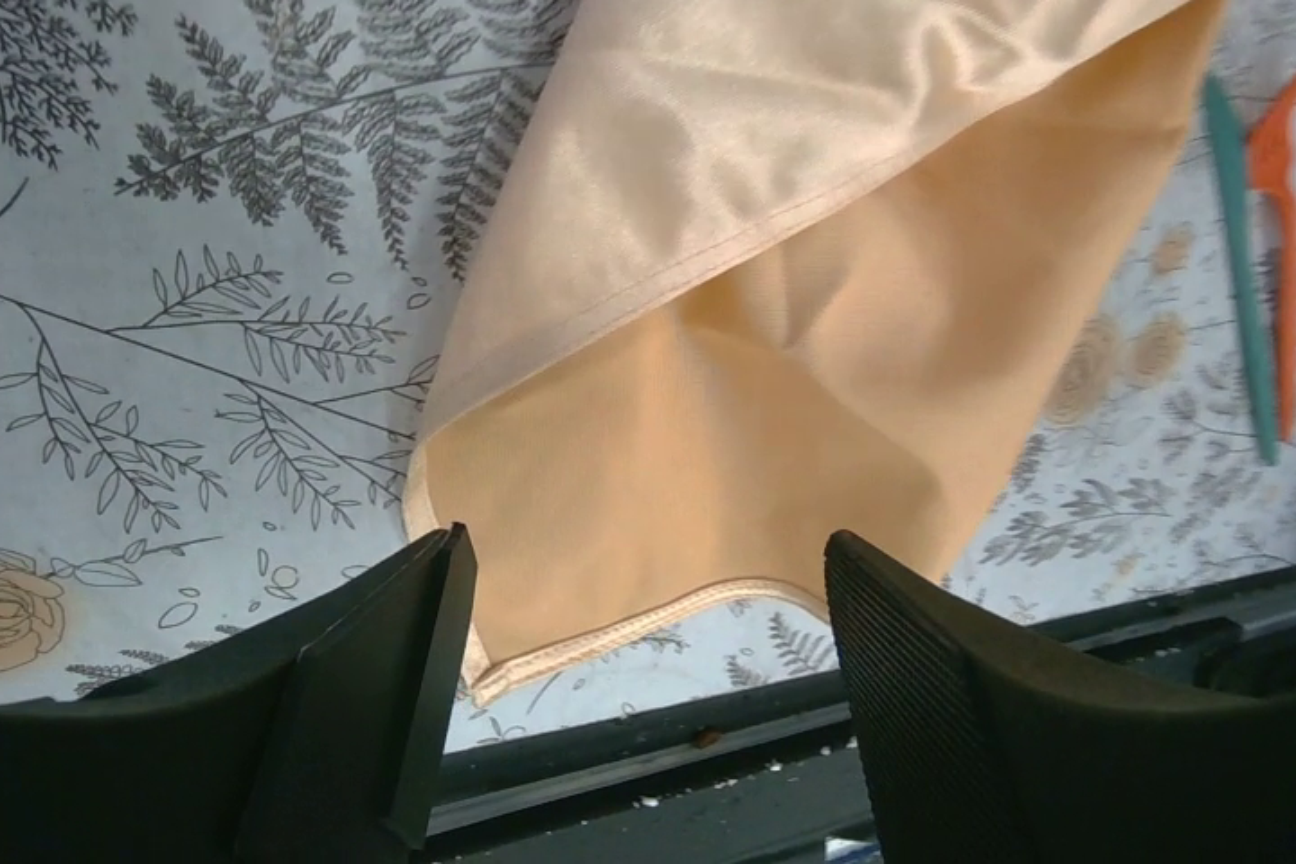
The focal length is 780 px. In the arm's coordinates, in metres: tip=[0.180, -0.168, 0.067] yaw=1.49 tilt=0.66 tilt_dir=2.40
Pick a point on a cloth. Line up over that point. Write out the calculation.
Cloth: pixel (782, 297)
Going straight down, the gripper lands at: (550, 441)
Offset right in the picture ≈ 0.050 m
Offset up in the picture ≈ 0.037 m
Picture right, in the arm's axes = (cos(yaw), sin(yaw)) = (cos(1.49), sin(1.49)) = (0.081, 0.997)
Picture up, in the arm's axes = (-sin(yaw), cos(yaw)) = (-0.997, 0.081)
Move = offset right × picture right + offset up × picture up = 0.050 × (0.081, 0.997) + 0.037 × (-0.997, 0.081) = (-0.033, 0.053) m
New position = tip + move = (0.180, -0.168) + (-0.033, 0.053) = (0.147, -0.115) m
Distance to move = √((-0.033)² + 0.053²) = 0.062 m
Already lined up (within 0.02 m)? 0.062 ≥ 0.02, so no
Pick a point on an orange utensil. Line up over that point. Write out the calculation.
Orange utensil: pixel (1269, 144)
Going straight down, the gripper lands at: (550, 441)
Offset right in the picture ≈ 0.264 m
Offset up in the picture ≈ 0.073 m
Picture right, in the arm's axes = (cos(yaw), sin(yaw)) = (cos(1.49), sin(1.49)) = (0.081, 0.997)
Picture up, in the arm's axes = (-sin(yaw), cos(yaw)) = (-0.997, 0.081)
Move = offset right × picture right + offset up × picture up = 0.264 × (0.081, 0.997) + 0.073 × (-0.997, 0.081) = (-0.051, 0.269) m
New position = tip + move = (0.180, -0.168) + (-0.051, 0.269) = (0.129, 0.101) m
Distance to move = √((-0.051)² + 0.269²) = 0.274 m
Already lined up (within 0.02 m)? 0.274 ≥ 0.02, so no
